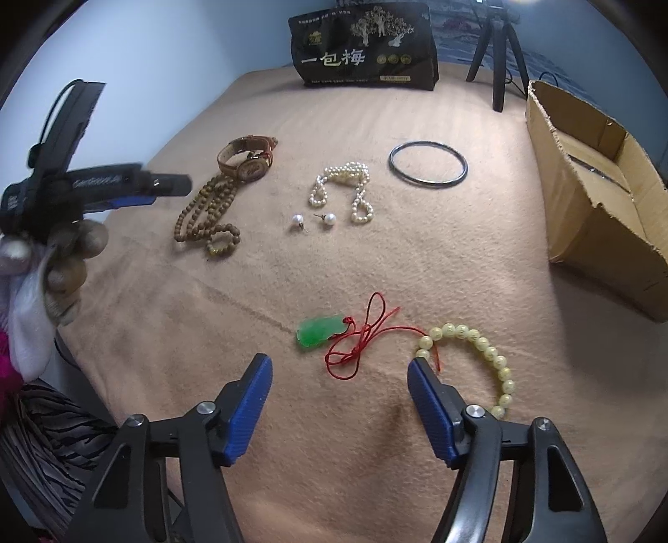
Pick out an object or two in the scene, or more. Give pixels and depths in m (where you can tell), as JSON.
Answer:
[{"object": "pale yellow bead bracelet", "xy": [487, 353]}, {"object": "tan blanket", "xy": [416, 260], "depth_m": 0.156}, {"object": "tangled red cord", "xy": [358, 338]}, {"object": "open cardboard box", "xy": [593, 199]}, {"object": "green pendant", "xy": [319, 331], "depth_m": 0.150}, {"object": "dark bangle", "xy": [428, 165]}]

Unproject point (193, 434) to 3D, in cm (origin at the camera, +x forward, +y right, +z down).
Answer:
(5.9, -4.3, 4.3)

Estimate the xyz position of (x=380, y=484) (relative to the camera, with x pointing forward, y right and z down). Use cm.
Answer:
(10.6, 2.3, 10.2)

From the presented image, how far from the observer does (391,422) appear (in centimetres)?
12.0

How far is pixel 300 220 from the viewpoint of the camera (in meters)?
0.188

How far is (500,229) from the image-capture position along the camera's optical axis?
0.152m

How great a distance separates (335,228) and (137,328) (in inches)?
8.13

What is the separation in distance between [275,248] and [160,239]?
16.3 cm

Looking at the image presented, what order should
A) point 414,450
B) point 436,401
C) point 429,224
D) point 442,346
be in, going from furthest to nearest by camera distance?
point 429,224 > point 442,346 > point 414,450 > point 436,401

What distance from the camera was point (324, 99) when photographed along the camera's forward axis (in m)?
0.303

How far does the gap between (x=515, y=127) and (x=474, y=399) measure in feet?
1.015

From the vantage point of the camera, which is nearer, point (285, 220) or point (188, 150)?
point (285, 220)

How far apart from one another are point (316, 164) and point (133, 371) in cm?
25.9

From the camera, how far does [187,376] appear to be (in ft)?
0.516

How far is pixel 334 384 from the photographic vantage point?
0.135m

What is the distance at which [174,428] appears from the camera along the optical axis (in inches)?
2.50

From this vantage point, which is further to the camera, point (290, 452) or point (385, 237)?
point (385, 237)

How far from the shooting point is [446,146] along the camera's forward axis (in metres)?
0.200
